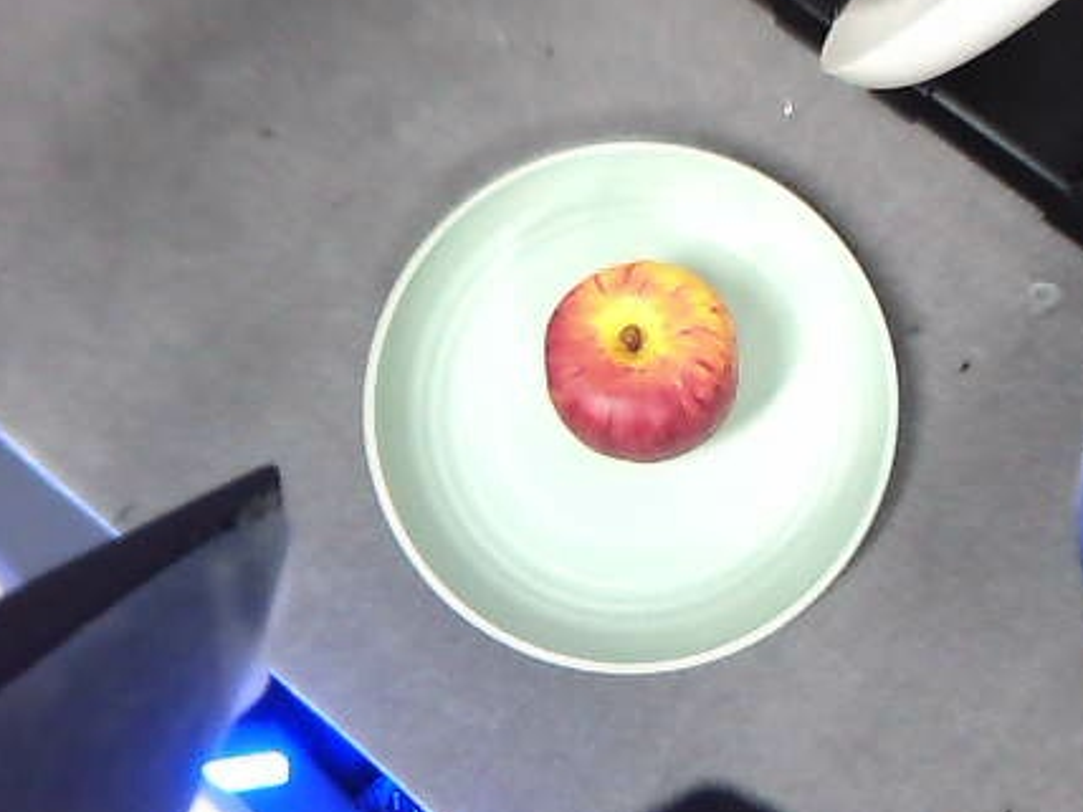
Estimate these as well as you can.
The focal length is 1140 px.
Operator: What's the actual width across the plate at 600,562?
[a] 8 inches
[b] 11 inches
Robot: [a]
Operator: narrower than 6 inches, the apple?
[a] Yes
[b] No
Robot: [a]
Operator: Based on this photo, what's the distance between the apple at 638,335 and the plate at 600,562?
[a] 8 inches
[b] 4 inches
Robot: [b]
